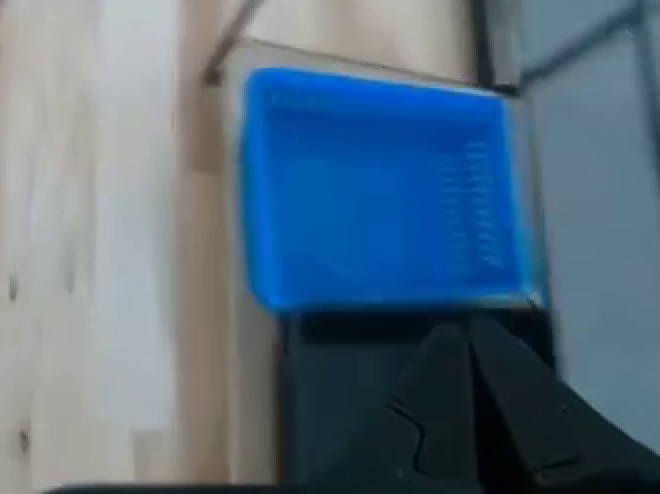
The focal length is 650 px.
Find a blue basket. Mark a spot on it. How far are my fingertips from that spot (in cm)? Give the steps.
Where the fingertips would meet: at (454, 351), depth: about 10.9 cm
Blue basket: at (375, 157), depth: about 39.6 cm
Forward = object depth - fingertip depth = 39.6 - 10.9 = 28.7 cm
Right of the fingertips: about -2.1 cm
Down from the fingertips: about -7.0 cm
Distance = sqrt(forward^2 + right^2 + down^2) = sqrt(28.7^2 + (-2.1)^2 + (-7.0)^2) = 29.6 cm
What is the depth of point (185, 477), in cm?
35.6
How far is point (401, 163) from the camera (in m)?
0.403
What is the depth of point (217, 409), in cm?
37.2
